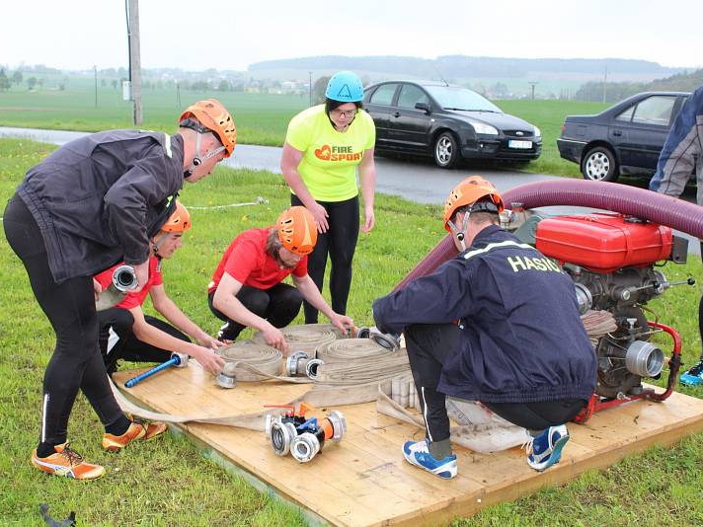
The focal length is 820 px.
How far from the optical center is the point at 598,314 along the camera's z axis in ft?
13.9

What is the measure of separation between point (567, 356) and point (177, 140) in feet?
6.19

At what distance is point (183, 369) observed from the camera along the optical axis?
5027 millimetres

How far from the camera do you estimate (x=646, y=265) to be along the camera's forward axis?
4.37m

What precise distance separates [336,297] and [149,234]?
245 cm

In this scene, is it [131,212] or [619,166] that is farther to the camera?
[619,166]

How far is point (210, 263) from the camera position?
805 cm

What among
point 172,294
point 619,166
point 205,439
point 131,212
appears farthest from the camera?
point 619,166

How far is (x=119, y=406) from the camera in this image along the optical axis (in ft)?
14.2

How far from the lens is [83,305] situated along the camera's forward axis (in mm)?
3617

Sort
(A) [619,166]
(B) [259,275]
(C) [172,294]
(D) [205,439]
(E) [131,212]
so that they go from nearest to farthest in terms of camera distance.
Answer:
(E) [131,212]
(D) [205,439]
(B) [259,275]
(C) [172,294]
(A) [619,166]

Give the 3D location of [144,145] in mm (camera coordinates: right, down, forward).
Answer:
(-886, -506, 3514)

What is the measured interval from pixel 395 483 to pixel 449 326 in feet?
2.43

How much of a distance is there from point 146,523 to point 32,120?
105ft

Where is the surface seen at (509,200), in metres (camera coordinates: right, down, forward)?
(0.91, -0.36, 4.74)

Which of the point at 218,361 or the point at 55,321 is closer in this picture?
the point at 55,321

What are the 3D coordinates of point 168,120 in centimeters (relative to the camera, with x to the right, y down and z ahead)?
(-807, -629, 3616)

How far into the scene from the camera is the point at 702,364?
5.36 m

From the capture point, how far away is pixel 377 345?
5.02 metres

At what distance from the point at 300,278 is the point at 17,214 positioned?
2.26 metres

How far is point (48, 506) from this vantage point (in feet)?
11.7

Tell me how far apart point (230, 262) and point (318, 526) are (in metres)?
2.12

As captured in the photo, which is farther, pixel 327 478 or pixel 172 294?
pixel 172 294
